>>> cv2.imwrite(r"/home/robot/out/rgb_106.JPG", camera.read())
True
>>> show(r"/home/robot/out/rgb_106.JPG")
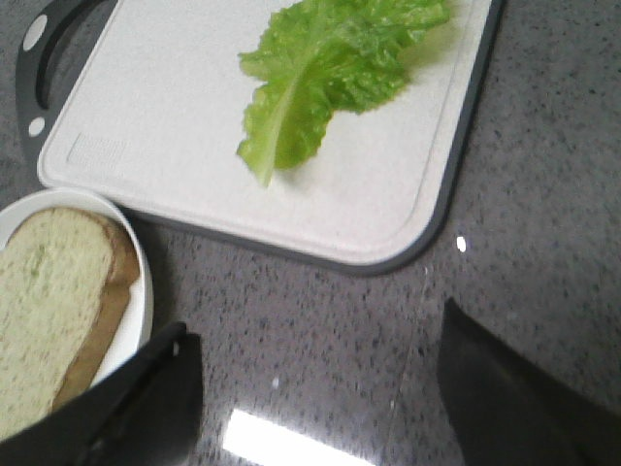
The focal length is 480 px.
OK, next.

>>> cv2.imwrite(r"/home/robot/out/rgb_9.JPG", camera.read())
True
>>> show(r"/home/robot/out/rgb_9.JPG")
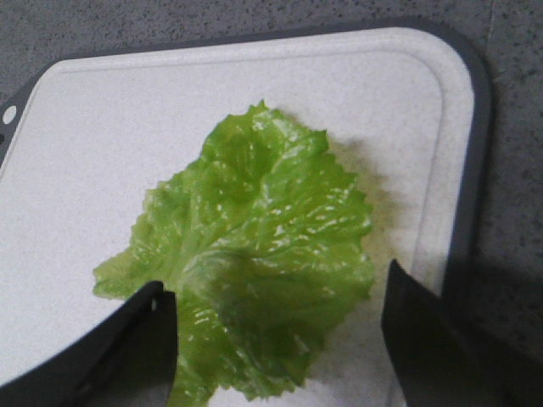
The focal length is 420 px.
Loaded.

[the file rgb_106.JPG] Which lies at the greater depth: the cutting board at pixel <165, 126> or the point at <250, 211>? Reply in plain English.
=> In terms of distance to the camera, between the cutting board at pixel <165, 126> and the point at <250, 211> the larger belongs to the cutting board at pixel <165, 126>.
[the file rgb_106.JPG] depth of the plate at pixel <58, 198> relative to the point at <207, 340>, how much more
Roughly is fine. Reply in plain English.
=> The range offset of the plate at pixel <58, 198> beyond the point at <207, 340> is 0.05 metres.
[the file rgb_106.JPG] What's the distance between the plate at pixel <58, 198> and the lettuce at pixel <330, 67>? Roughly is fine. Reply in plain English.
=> The 3D distance between the plate at pixel <58, 198> and the lettuce at pixel <330, 67> comes to 0.20 metres.
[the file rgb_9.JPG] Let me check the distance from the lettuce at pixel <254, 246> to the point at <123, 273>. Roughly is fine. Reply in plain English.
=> The vector from the lettuce at pixel <254, 246> to the point at <123, 273> has a length of 0.08 metres.
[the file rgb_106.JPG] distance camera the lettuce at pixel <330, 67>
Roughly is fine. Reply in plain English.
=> The photo places the lettuce at pixel <330, 67> at a depth of 0.29 metres.
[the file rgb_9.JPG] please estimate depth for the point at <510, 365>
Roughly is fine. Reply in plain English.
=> From the lens, the point at <510, 365> is about 0.07 metres away.
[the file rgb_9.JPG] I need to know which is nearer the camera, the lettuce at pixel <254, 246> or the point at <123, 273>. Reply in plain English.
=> Of the point at <123, 273> and the lettuce at pixel <254, 246>, the one nearer the lens is the lettuce at pixel <254, 246>.
